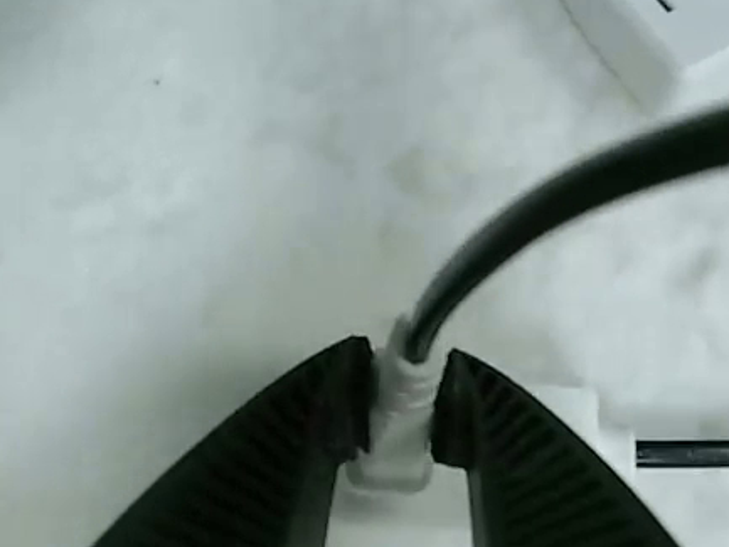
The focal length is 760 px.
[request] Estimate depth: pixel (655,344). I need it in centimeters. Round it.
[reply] The depth is 15 cm.
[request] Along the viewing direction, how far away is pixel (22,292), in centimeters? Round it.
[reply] Somewhere near 17 cm.
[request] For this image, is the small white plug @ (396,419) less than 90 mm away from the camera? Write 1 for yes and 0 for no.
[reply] 0
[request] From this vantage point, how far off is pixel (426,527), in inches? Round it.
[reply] Its depth is about 6 in.
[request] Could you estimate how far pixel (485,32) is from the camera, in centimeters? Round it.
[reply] 17 cm.
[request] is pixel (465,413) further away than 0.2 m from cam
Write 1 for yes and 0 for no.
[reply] 0
